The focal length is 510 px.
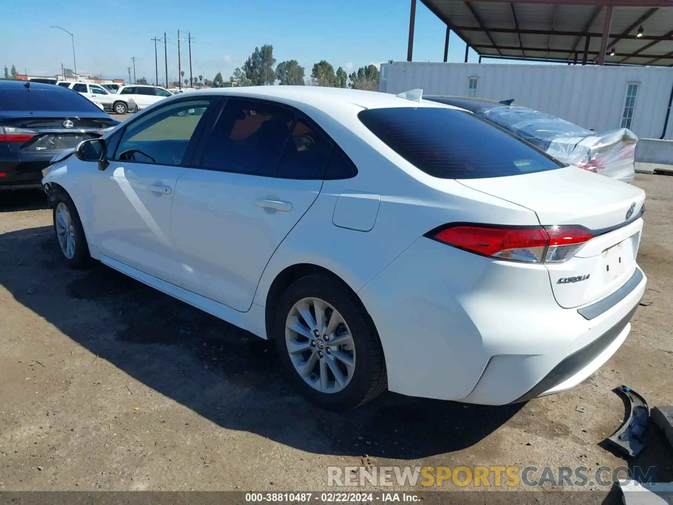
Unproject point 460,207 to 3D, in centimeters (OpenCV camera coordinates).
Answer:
(54, -20, 223)

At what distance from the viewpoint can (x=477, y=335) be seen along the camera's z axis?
2168 mm

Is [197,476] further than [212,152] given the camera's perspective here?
No

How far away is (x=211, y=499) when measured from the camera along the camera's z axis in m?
2.24

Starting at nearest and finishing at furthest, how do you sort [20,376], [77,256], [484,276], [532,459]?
[484,276] < [532,459] < [20,376] < [77,256]

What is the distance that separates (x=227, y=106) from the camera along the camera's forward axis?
11.1ft

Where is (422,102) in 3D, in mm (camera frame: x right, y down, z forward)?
(576, -997, 3400)

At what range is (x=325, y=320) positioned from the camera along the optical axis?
2742 mm

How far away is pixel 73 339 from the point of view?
359 centimetres

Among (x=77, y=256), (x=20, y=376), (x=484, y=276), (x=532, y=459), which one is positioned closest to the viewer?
(x=484, y=276)

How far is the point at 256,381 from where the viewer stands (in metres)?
3.16

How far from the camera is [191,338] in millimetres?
3672

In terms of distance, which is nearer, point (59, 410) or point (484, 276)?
point (484, 276)

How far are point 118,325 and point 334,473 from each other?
2179mm

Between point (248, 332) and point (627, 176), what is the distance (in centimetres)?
595

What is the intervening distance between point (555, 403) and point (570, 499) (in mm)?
798

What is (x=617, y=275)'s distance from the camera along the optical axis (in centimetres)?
260

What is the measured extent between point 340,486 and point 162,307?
239 centimetres

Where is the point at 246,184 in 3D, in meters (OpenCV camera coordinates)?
(-0.53, -0.40, 3.04)

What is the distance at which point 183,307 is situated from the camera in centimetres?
417

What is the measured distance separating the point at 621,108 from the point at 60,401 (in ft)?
50.3

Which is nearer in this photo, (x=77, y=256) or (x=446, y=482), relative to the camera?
(x=446, y=482)

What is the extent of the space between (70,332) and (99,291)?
75cm
